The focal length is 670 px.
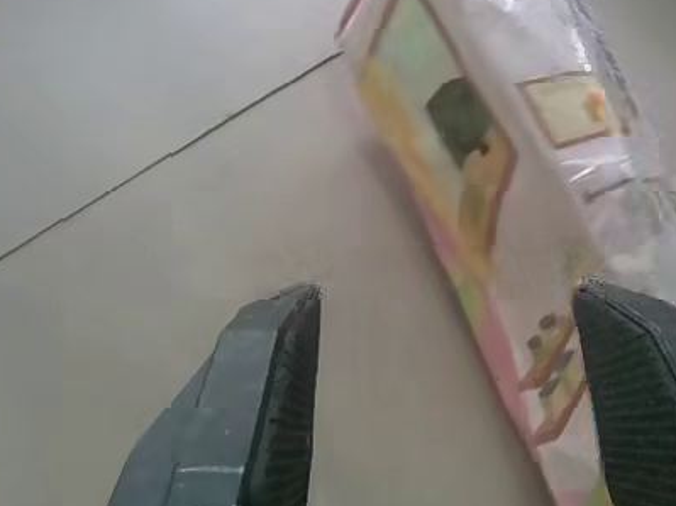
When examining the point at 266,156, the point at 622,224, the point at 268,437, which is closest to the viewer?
the point at 268,437

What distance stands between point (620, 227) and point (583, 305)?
0.208ft

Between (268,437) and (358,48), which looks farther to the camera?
(358,48)

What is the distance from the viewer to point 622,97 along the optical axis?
6.84 inches

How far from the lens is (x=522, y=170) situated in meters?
0.160

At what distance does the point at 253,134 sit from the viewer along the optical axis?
217mm

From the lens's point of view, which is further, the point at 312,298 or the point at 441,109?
the point at 441,109

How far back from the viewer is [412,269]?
196 millimetres

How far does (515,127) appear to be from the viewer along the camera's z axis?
0.528 feet

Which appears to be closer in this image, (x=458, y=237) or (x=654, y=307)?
(x=654, y=307)

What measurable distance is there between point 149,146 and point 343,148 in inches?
2.34

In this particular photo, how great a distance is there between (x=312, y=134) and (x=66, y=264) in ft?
0.276

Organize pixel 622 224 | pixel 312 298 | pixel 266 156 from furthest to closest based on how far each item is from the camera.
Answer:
pixel 266 156 → pixel 622 224 → pixel 312 298

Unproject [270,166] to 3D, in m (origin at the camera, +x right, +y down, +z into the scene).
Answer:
(-0.021, -0.027, 0.211)

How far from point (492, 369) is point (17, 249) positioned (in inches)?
5.14

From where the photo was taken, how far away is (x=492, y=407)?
17.5 cm

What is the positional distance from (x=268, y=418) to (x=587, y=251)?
0.361 feet

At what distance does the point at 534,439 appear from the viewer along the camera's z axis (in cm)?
15.6

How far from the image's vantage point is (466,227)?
17.8cm

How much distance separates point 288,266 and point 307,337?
106 millimetres

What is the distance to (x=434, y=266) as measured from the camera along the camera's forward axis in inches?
7.77

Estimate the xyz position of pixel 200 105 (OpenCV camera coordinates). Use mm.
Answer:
(-44, -48, 221)

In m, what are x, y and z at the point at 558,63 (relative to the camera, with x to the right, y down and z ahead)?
(0.056, -0.048, 0.168)
